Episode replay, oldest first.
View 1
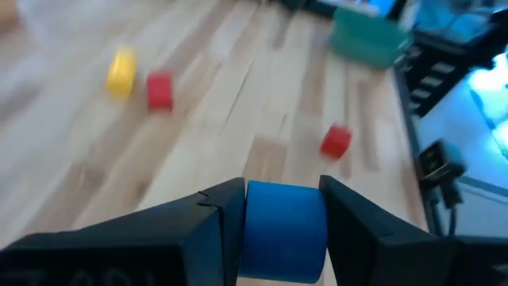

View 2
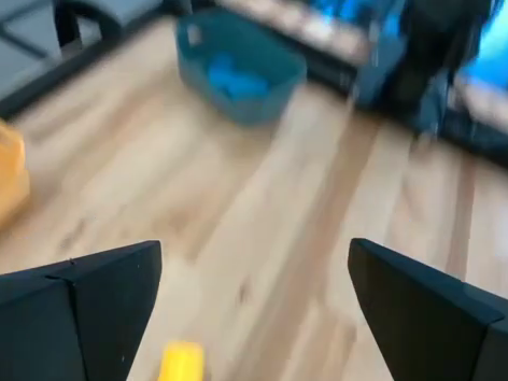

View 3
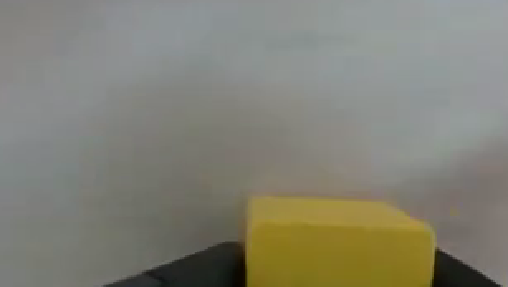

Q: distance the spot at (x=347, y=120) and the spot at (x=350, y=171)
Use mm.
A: They're about 11 mm apart.
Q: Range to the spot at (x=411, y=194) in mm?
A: About 113 mm from the camera.
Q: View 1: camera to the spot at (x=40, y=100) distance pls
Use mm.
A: 305 mm.
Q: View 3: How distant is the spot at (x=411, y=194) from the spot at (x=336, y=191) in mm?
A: approx 16 mm
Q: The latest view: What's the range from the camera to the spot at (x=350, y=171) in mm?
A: It's 111 mm away.
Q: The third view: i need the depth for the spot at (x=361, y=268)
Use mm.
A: 84 mm, roughly.
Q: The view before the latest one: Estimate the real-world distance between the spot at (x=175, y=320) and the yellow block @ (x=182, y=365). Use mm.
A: That's roughly 46 mm.
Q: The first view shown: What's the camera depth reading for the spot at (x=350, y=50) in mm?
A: Roughly 517 mm from the viewpoint.
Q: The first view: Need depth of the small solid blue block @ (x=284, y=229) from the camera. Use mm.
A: The camera is 87 mm from the small solid blue block @ (x=284, y=229).
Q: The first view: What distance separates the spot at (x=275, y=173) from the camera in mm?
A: Somewhere near 312 mm.
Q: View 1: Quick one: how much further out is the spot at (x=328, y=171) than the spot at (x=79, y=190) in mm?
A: Around 83 mm deeper.
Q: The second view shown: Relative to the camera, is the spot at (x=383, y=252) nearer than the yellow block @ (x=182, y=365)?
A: Yes.
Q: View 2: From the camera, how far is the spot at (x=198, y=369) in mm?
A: Looks like 237 mm.
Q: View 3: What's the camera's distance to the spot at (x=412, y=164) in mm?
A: 113 mm, roughly.
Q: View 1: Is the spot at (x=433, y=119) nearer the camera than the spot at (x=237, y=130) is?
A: No.
